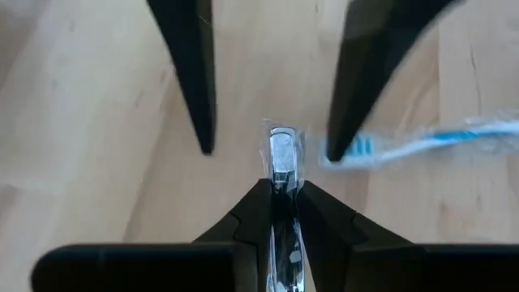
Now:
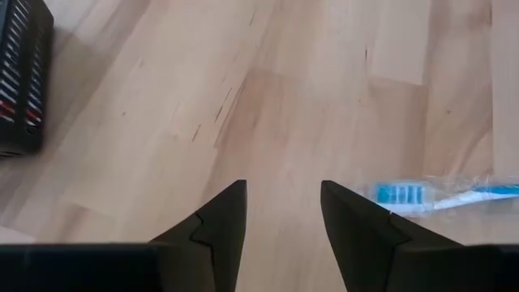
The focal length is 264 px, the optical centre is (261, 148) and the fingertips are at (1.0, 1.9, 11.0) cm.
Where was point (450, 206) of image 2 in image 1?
[398, 155]
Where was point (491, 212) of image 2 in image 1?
[436, 158]
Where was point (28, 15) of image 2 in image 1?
out of view
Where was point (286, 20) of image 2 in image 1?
out of view
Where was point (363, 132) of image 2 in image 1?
[314, 87]
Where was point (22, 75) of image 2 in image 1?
out of view
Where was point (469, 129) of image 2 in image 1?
[417, 80]
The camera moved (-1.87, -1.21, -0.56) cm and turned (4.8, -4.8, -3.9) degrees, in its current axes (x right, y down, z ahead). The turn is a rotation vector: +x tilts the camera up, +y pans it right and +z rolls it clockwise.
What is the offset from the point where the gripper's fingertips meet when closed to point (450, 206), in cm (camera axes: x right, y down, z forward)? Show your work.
In image 1: (398, 155)
Lens distortion: small
Without the rotation = (398, 155) rotated by (-4.8, 4.8, 3.9) degrees = (427, 189)
Shift in x = 427 - 450 = -23 px
Pixels from centre = 427 - 261 = 166 px
Depth = (focal length * move right - pixels from centre * move ahead) / shift = (264 * (-1.87) - 166 * (-0.56)) / (-23) = (-493.68 - (-92.96)) / (-23) = -400.72 / (-23) = 17.4 cm
Right of the camera ~ 12.6 cm
Down from the camera ~ 3.9 cm
Offset = (right, down, depth) - fingertips = (12.6, 3.9, 17.4) - (1.0, 1.9, 11.0) = (11.6, 2.0, 6.4) cm
If I closed now, would that point be between the fingertips? no
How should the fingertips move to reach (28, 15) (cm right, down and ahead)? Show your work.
In image 1: out of view, so can't triangulate
Depth ~ 19.1 cm
Right of the camera ~ -17.1 cm
Down from the camera ~ -9.7 cm
Offset = (right, down, depth) - fingertips = (-17.1, -9.7, 19.1) - (1.0, 1.9, 11.0) = (-18.1, -11.6, 8.1) cm
If I closed now, would that point be between the fingertips? no
